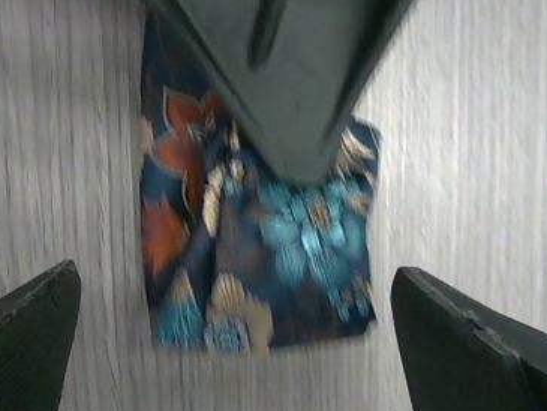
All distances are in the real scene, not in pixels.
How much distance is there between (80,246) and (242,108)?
7.1 centimetres

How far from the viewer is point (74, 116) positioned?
0.165 m

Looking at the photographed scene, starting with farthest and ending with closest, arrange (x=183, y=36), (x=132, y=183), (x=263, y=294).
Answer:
(x=132, y=183), (x=263, y=294), (x=183, y=36)

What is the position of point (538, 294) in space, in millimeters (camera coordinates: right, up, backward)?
(82, -28, -184)

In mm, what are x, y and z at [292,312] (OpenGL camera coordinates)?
(5, -25, -140)

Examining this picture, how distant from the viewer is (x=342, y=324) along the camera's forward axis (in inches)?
5.53

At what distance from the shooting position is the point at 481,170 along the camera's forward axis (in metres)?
0.178

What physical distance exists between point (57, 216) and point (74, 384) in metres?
0.050

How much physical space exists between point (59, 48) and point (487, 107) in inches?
4.94

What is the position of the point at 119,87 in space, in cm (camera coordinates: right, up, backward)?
(-4.4, 3.3, -16.5)

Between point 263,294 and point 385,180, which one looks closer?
point 263,294

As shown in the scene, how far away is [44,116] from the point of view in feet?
0.539

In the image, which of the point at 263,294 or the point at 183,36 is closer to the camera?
the point at 183,36

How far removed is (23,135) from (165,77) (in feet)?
0.150

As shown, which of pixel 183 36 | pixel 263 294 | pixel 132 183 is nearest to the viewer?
pixel 183 36

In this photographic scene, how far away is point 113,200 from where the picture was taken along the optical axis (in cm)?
16.8

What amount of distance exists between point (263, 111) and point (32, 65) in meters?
0.076

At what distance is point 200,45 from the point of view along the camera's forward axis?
0.386ft

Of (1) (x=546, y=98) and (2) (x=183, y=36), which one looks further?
(1) (x=546, y=98)

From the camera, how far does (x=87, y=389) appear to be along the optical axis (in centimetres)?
17.2

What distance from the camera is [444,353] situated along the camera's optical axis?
11.6 cm

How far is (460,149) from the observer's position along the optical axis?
0.177m

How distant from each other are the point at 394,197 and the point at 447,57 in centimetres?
4.4
